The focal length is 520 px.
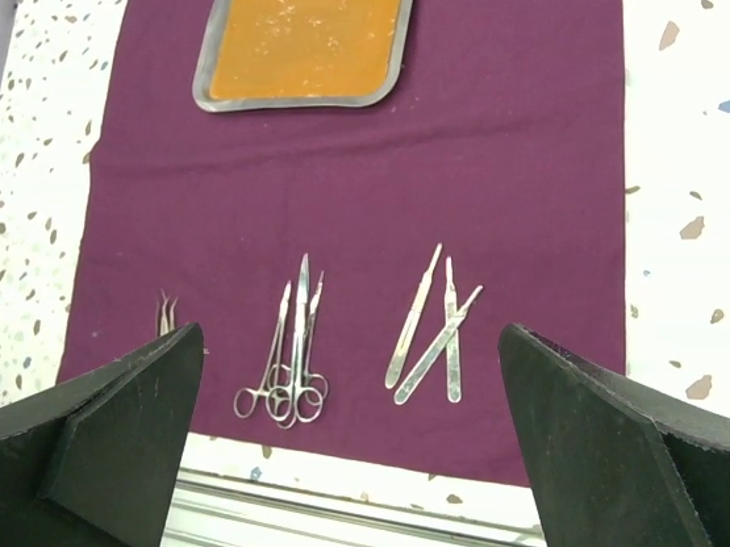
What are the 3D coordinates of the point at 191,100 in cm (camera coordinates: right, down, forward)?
(-20.8, -20.7, 61.3)

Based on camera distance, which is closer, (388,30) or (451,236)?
(451,236)

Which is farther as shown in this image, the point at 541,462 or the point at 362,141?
the point at 362,141

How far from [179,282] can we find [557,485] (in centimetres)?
52.0

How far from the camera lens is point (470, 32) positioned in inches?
19.48

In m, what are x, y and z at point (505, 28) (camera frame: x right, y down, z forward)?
(0.131, -0.229, 0.482)

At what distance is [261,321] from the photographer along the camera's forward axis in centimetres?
51.9

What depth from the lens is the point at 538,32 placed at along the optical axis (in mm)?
470

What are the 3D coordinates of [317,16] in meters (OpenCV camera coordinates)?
(-0.052, -0.282, 0.564)

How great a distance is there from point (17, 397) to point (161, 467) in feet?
2.159

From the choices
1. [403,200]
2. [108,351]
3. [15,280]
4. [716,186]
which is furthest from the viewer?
[15,280]

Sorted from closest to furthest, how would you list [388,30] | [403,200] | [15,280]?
1. [403,200]
2. [388,30]
3. [15,280]

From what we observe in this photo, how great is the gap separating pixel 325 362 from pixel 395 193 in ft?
0.562

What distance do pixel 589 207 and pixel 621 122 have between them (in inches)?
2.98

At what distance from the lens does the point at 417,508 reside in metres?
0.430

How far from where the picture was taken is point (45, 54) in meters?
0.755

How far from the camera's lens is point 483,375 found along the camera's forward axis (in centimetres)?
43.0

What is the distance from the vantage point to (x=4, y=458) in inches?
2.55

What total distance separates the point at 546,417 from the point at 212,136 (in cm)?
55.4

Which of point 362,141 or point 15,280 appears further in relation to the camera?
point 15,280

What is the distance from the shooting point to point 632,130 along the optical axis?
424mm

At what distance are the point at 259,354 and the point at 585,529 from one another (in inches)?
17.43

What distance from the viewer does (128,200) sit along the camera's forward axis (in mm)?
621
